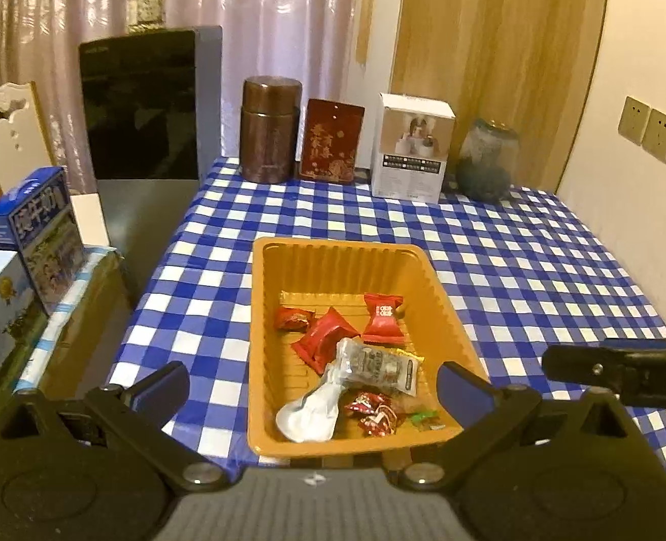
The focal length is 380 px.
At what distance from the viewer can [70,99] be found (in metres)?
1.376

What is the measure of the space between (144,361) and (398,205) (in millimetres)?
521

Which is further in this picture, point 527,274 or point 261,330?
point 527,274

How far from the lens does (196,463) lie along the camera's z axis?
0.061 m

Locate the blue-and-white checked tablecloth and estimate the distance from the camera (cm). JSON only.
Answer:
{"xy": [502, 256], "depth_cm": 60.8}

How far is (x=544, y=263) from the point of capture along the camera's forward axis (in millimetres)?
610

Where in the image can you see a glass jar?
[487, 160]

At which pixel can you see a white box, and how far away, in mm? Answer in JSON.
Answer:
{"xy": [413, 147], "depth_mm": 657}

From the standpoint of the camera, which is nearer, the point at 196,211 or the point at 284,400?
the point at 284,400

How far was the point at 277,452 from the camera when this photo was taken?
242 mm

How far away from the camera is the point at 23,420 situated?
0.064m

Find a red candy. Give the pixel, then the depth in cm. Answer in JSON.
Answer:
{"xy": [383, 318], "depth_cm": 42.4}

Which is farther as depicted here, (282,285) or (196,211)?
(196,211)

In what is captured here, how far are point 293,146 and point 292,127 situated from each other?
0.041 metres

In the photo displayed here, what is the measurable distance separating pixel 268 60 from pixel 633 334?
5.121 ft

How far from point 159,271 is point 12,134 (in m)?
1.057

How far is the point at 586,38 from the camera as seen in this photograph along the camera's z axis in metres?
0.621

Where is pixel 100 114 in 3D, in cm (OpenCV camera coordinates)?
(-57.2, -38.9, 75.2)

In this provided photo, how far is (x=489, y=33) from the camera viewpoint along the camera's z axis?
0.638m

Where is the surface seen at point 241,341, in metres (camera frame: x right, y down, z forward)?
(-0.098, 0.077, 0.398)

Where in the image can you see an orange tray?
[268, 276]

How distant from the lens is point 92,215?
108.5cm

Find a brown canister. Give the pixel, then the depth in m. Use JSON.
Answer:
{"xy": [271, 129], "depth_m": 0.651}
